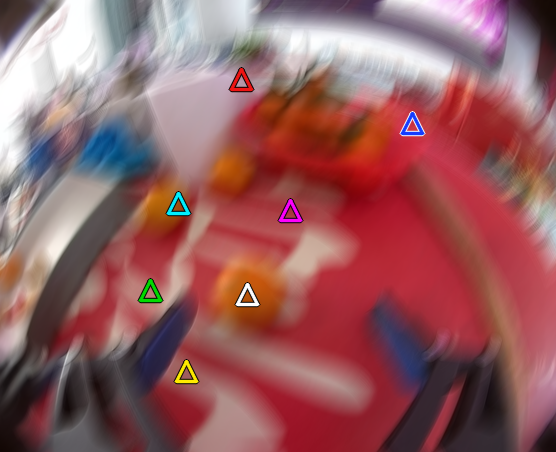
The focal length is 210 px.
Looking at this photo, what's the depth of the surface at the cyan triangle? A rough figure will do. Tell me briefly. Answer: Around 14 cm.
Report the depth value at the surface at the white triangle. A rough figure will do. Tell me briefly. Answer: Around 9 cm.
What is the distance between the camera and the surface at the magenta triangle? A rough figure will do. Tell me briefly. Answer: 16 cm from the camera.
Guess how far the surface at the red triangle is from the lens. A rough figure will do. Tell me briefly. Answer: Maybe 16 cm.
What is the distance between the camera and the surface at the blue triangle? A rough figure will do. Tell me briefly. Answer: About 16 cm from the camera.
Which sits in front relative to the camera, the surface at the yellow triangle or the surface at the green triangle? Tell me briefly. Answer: The surface at the yellow triangle.
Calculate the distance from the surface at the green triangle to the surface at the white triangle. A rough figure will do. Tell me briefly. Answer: My estimate is 8 cm.
